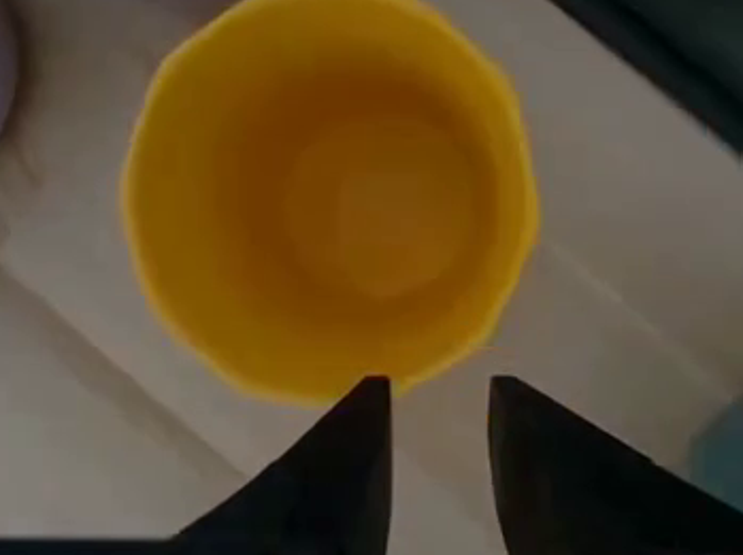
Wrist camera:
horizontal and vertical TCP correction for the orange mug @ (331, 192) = Left: 3.0 centimetres / up: 0.8 centimetres
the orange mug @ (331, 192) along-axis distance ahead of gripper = 13.5 centimetres
